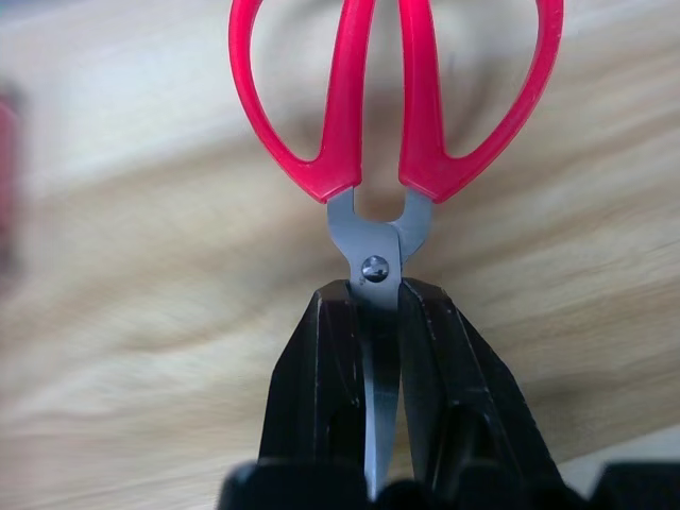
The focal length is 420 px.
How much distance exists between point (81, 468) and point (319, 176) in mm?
115

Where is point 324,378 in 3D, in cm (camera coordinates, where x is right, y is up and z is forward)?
(-0.2, -1.9, 6.7)

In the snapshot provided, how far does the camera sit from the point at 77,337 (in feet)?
0.459

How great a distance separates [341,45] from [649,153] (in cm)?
11.4

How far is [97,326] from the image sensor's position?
140 millimetres

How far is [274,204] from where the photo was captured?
0.148m

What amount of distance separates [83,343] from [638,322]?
0.579ft

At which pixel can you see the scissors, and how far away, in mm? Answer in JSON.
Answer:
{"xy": [344, 126], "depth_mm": 102}

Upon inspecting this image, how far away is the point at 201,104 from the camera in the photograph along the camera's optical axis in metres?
0.165

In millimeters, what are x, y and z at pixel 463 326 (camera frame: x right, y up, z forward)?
(23, -13, 78)

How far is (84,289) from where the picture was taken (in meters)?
0.145

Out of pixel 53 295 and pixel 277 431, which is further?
pixel 53 295

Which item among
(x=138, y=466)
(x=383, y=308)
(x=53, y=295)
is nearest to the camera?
(x=383, y=308)

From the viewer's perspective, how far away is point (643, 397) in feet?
0.391

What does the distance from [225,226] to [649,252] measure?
139 mm

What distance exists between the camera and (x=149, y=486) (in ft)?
0.403

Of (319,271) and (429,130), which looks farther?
(319,271)

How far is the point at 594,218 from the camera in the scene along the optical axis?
0.447 feet
